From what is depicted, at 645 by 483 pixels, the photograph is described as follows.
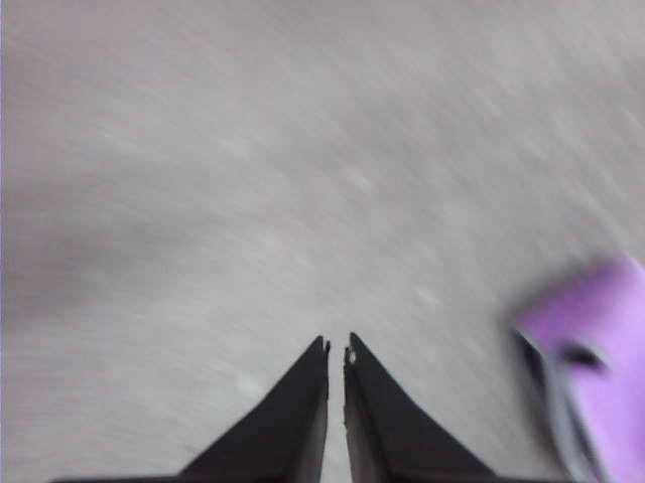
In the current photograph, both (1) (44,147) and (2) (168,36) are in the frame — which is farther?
(2) (168,36)

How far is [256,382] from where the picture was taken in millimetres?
265

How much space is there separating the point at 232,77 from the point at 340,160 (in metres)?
0.086

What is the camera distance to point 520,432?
30.3 centimetres

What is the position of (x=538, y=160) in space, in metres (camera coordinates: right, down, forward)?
(0.154, -0.061, 0.348)

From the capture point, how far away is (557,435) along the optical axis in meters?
0.302

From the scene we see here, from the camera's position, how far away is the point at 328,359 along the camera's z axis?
4.34 inches

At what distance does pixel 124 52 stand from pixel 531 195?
0.954ft

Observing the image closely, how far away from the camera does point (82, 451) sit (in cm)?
23.6

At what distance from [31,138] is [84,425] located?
159 mm

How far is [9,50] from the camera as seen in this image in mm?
260

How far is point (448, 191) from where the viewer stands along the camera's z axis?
0.322m

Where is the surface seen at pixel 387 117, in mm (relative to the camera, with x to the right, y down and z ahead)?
(36, -86, 319)

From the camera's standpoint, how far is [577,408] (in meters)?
0.298

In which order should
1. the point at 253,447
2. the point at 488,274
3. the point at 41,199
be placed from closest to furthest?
the point at 253,447, the point at 41,199, the point at 488,274

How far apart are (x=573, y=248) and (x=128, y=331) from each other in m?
0.308

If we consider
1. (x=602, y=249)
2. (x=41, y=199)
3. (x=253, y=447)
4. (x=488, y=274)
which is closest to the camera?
(x=253, y=447)

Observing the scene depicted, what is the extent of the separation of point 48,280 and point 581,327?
0.325m

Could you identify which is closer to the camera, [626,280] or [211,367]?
[211,367]

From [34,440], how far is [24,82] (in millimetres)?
195

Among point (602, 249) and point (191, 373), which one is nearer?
point (191, 373)

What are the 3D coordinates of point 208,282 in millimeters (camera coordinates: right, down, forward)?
(-75, 24, 268)

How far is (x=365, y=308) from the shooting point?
291 mm
